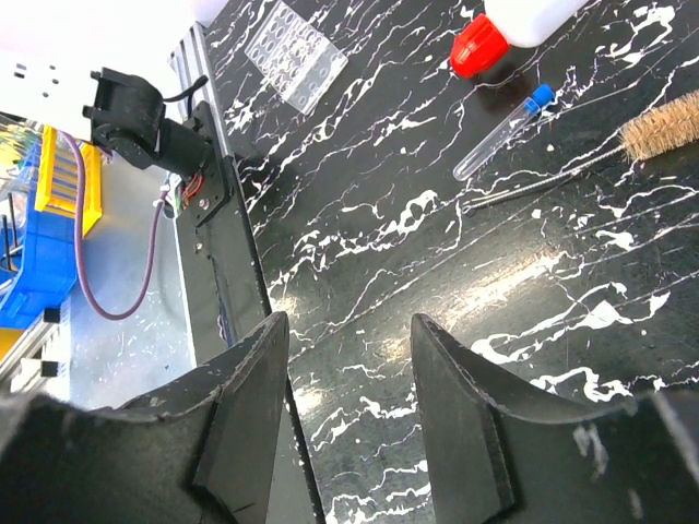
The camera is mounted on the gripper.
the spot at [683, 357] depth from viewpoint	22.7 centimetres.
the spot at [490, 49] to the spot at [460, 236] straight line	13.6 centimetres.
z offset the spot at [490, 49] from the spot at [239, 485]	22.3 centimetres.
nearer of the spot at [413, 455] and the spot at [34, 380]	The spot at [413, 455].
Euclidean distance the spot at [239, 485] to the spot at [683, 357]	24.6 centimetres.
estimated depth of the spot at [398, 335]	33.8 centimetres.
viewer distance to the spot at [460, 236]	32.5 centimetres.
